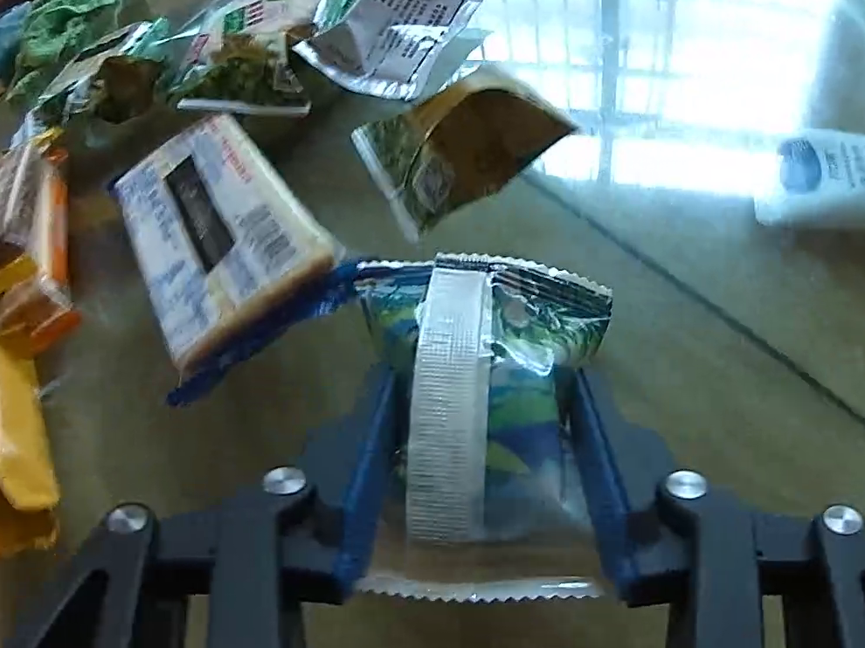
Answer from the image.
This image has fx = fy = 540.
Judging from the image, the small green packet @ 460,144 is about 2 inches long.
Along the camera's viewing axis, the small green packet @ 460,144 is 6 inches out.
